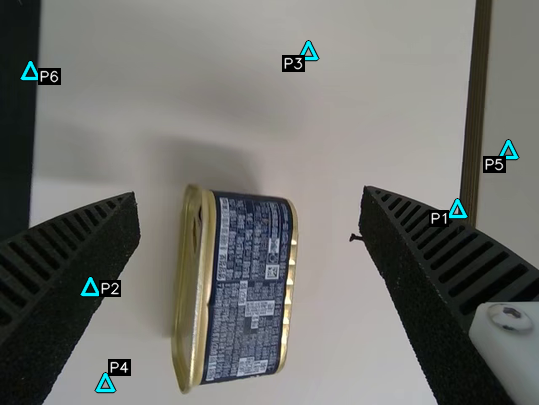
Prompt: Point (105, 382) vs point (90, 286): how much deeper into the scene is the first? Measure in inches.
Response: 3.6

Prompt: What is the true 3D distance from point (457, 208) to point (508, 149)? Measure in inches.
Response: 3.0

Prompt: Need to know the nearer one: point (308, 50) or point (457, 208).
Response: point (308, 50)

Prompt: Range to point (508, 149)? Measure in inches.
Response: 11.3

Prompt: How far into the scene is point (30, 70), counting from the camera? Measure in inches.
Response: 6.4

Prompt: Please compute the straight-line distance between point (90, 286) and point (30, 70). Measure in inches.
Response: 5.3

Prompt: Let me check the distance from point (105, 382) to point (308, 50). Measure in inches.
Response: 9.1

